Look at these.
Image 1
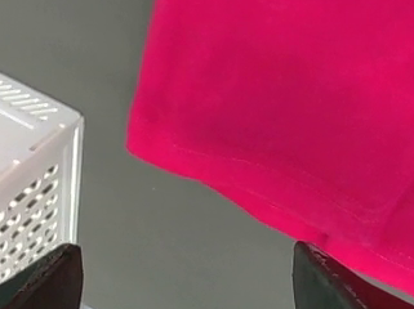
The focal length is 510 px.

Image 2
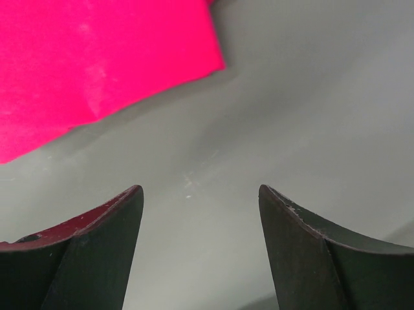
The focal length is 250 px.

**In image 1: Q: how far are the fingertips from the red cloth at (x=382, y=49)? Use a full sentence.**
The red cloth at (x=382, y=49) is located 10.0 centimetres from the end effector's fingertips.

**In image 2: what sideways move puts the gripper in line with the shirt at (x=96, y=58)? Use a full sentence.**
To line the gripper up with the shirt at (x=96, y=58), it needs to move 7.0 centimetres left.

